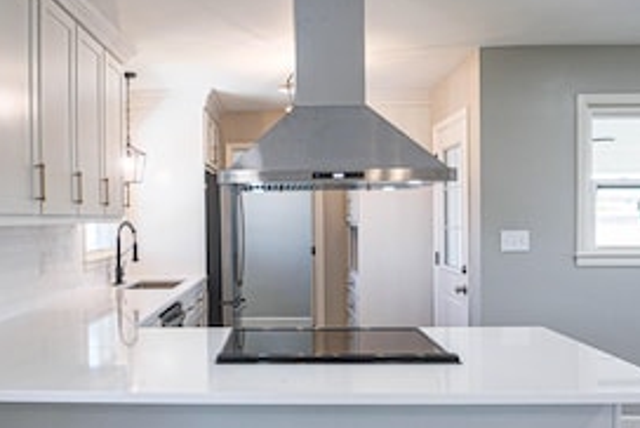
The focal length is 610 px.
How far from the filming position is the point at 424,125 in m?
5.45

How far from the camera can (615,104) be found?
13.4ft

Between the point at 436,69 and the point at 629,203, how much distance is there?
1.52 meters

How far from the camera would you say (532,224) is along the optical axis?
13.3 ft

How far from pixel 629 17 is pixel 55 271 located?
3352 millimetres

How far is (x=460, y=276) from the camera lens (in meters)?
4.46

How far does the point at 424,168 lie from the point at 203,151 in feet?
8.53

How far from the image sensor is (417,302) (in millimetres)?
5309

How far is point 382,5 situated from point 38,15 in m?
1.63

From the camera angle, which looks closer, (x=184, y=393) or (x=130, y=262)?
(x=184, y=393)

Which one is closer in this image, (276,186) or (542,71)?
(276,186)

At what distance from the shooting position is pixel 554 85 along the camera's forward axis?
4.06 meters

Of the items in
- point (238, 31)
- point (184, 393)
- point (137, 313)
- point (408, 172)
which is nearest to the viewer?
point (184, 393)

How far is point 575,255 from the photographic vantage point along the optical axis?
4052 millimetres

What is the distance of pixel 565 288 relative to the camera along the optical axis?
13.3 feet

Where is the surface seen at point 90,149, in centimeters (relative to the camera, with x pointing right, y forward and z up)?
(-111, 281, 31)

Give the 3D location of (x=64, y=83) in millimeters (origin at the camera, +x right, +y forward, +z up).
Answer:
(-1090, 2487, 552)

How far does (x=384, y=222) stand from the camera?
208 inches

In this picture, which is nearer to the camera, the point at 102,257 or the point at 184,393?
the point at 184,393

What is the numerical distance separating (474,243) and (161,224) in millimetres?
2177

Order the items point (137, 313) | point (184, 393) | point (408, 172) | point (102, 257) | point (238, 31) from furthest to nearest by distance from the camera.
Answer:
point (102, 257)
point (238, 31)
point (137, 313)
point (408, 172)
point (184, 393)

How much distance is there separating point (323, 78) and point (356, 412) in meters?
1.13

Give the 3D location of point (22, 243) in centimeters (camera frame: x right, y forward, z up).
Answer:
(-144, 278, -14)
